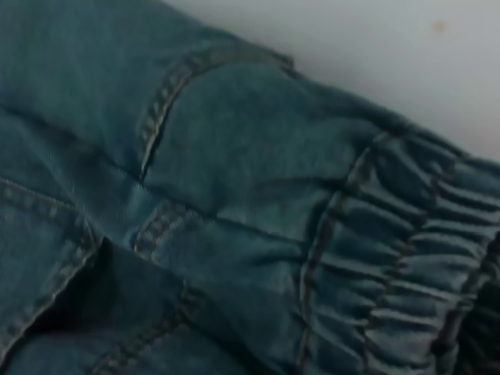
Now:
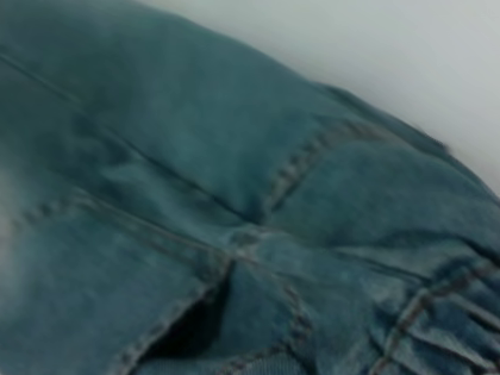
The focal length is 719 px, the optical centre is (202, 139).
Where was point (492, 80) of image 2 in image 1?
out of view
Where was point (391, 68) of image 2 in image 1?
out of view
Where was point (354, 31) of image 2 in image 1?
out of view
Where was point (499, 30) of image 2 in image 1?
out of view
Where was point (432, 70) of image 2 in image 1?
out of view
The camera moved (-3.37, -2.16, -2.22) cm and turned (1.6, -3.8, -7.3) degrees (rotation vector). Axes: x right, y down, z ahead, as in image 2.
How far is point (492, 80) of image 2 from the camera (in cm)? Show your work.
Same point in image 1: out of view, so can't triangulate
Estimated depth ≈ 30.7 cm
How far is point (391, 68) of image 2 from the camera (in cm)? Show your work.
Same point in image 1: out of view, so can't triangulate
Estimated depth ≈ 33.2 cm
